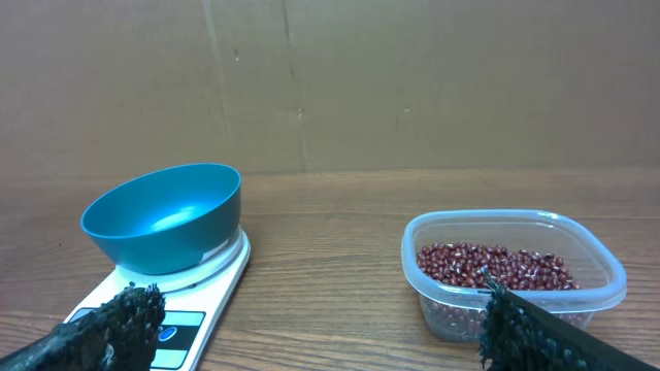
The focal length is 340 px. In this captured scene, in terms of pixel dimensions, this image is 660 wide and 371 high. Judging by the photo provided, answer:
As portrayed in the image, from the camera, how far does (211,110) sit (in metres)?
0.63

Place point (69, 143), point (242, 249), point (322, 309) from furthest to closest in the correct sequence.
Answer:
1. point (69, 143)
2. point (242, 249)
3. point (322, 309)

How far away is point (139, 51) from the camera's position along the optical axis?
23.89 inches

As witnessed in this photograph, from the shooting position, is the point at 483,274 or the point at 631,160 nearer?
the point at 483,274

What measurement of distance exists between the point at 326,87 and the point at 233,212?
309 millimetres

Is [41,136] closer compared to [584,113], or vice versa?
[584,113]

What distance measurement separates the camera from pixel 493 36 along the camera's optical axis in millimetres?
505

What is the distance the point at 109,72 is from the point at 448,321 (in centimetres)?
70.8

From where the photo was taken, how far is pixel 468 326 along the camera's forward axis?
0.26m

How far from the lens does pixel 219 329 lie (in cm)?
32.3

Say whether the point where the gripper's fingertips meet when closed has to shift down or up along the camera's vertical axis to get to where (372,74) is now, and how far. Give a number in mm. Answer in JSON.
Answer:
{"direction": "up", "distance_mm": 217}

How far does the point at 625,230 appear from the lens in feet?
1.29

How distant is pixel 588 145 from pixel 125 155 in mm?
873

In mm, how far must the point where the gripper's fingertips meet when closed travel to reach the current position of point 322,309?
254

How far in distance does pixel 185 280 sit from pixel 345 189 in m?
0.30

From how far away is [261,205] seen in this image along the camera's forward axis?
21.42 inches

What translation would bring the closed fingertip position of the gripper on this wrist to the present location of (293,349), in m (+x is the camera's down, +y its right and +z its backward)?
(0.112, -0.030, -0.199)

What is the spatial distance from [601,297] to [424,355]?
134 mm

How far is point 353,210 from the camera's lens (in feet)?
1.64

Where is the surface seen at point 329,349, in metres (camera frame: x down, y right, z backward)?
(0.145, 0.002, -0.290)

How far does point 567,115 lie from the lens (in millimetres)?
533

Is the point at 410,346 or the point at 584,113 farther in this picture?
the point at 584,113

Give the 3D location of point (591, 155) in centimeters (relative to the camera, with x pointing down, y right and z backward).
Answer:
(-4.8, 43.9, -55.1)

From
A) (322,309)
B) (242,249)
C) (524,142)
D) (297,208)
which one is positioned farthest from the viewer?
(524,142)

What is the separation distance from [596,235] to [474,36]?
32.4cm

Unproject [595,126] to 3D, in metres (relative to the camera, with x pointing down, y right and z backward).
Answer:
(-0.093, 0.431, -0.532)

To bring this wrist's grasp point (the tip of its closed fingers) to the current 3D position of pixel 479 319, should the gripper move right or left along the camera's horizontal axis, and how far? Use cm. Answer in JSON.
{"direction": "right", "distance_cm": 11.6}
